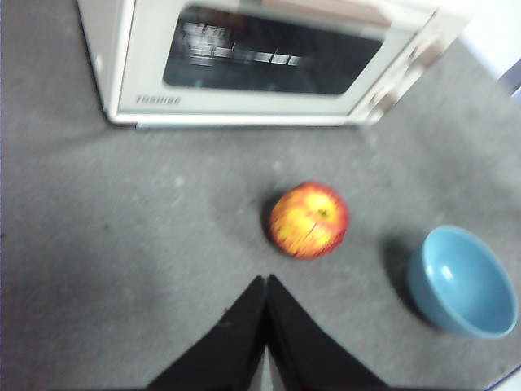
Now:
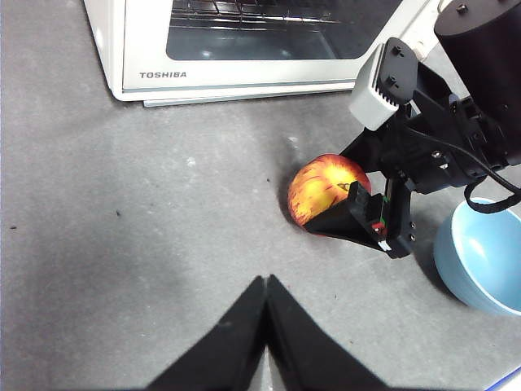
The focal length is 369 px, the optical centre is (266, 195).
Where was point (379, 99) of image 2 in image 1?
moved
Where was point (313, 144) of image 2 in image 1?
[295, 172]
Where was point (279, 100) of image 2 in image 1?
[265, 130]
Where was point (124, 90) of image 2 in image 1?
[119, 112]
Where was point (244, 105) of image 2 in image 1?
[231, 132]
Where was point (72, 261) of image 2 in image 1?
[59, 271]
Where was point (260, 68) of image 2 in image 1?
[248, 99]
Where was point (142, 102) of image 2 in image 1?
[134, 124]
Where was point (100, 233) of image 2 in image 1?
[88, 244]
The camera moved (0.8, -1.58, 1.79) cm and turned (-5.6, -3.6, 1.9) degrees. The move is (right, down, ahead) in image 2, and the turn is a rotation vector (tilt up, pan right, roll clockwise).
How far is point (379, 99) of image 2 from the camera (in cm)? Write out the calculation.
Same point in image 1: it moved, so can't triangulate
Depth by eye ~ 24.7 cm
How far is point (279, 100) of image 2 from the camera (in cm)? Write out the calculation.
Same point in image 1: (265, 130)
Lens distortion: small
Without the rotation = (265, 130) rotated by (5.6, 3.6, -1.9) degrees = (286, 92)
Disparity in y = 92 - 100 = -8 px, too small to triangulate
Depth by eye ~ 45.5 cm
